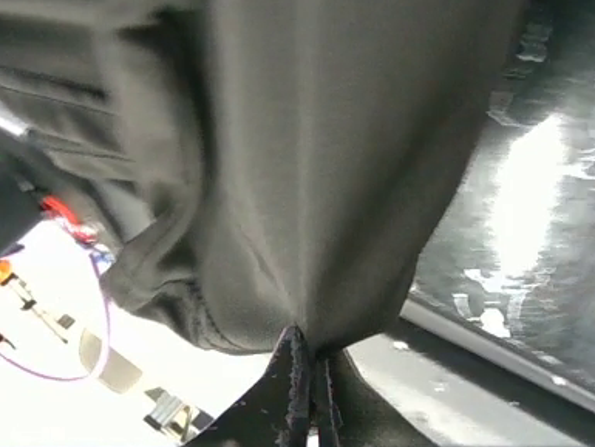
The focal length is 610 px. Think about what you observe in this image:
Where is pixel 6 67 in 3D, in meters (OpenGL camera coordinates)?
(-0.098, 0.053, -0.211)

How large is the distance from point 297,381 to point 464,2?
7.2 centimetres

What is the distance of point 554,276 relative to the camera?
16.1 cm

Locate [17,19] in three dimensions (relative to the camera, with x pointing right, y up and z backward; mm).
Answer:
(-89, 64, -198)

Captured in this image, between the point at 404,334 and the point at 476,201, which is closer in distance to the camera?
the point at 476,201

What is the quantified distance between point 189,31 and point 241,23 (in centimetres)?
3.3

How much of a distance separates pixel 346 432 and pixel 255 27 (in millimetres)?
93

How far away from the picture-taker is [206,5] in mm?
152

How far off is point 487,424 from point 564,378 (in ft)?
0.221

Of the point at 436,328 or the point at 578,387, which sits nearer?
the point at 578,387

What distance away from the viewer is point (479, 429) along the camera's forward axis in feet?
0.846

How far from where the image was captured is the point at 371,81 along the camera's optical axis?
0.115m

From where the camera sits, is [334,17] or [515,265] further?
[515,265]

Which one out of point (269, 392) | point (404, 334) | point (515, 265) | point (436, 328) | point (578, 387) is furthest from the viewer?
point (404, 334)

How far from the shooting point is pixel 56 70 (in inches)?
8.19

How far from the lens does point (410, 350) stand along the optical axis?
0.823 ft

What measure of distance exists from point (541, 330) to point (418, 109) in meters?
0.099

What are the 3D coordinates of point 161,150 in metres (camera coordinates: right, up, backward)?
(-0.043, 0.023, -0.194)

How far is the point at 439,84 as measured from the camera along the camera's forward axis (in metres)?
0.115

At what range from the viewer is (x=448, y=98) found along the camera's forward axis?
118 millimetres

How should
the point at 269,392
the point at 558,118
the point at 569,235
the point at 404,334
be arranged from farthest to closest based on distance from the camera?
the point at 404,334
the point at 569,235
the point at 558,118
the point at 269,392

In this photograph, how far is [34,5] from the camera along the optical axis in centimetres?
19.0
